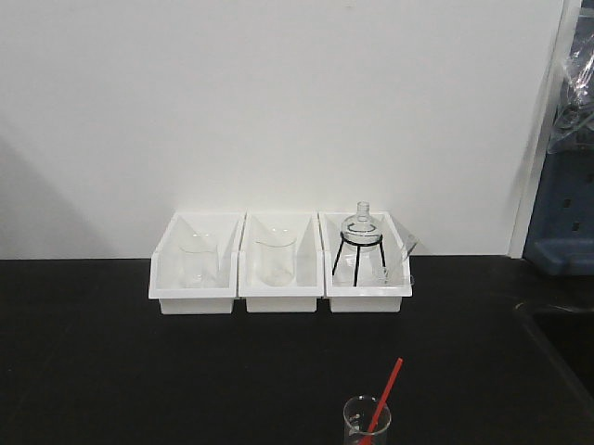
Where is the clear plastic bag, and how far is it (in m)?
(572, 131), 0.842 m
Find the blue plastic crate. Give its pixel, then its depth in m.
(560, 240), 1.006 m
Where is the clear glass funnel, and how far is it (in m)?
(398, 245), 0.885 m
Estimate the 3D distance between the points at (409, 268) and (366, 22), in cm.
46.4
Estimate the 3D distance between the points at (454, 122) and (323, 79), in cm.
28.5
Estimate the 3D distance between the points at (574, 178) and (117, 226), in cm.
98.5
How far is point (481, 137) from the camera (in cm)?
95.3
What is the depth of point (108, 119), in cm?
92.2
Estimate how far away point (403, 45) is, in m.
0.874
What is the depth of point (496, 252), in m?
1.063
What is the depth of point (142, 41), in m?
0.860
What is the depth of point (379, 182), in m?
0.980
